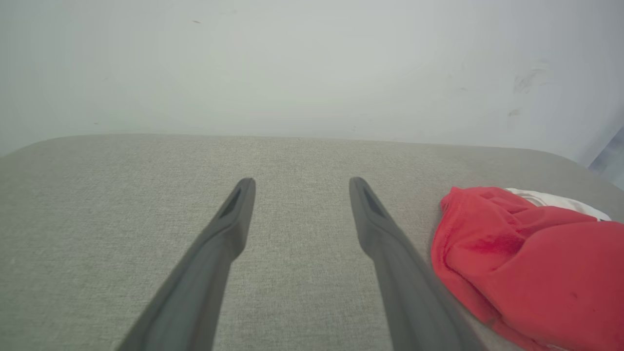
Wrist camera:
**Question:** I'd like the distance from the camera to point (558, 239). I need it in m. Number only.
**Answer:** 0.168

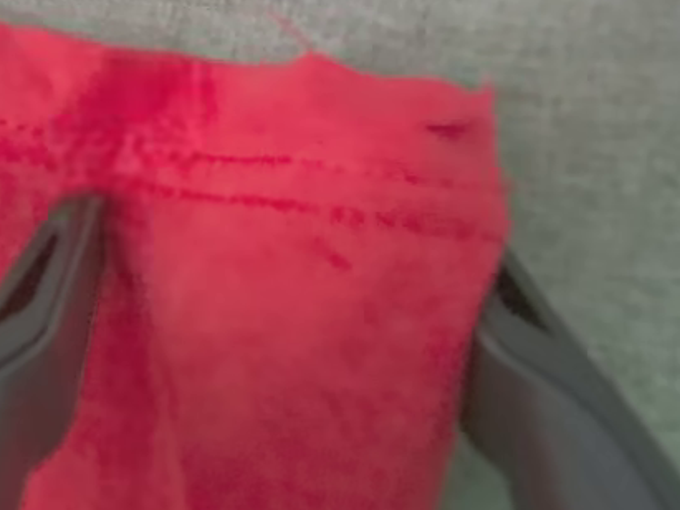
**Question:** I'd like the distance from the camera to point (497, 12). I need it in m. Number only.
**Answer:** 0.102

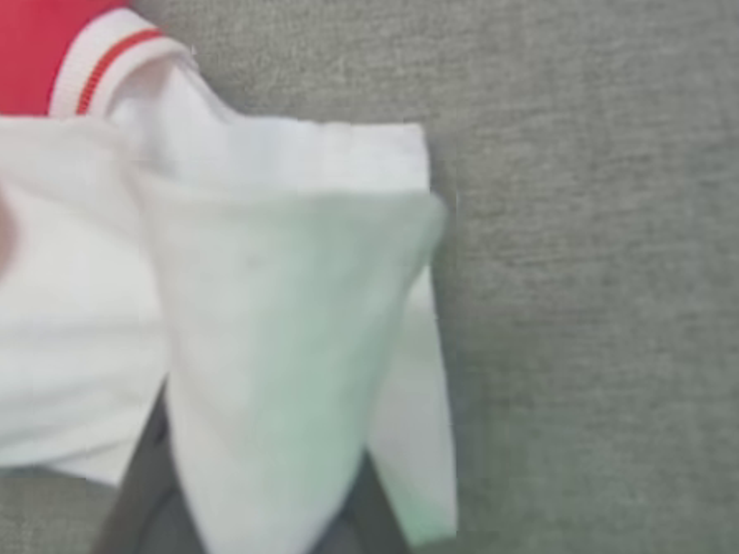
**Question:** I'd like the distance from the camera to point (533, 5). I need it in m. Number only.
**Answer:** 0.154

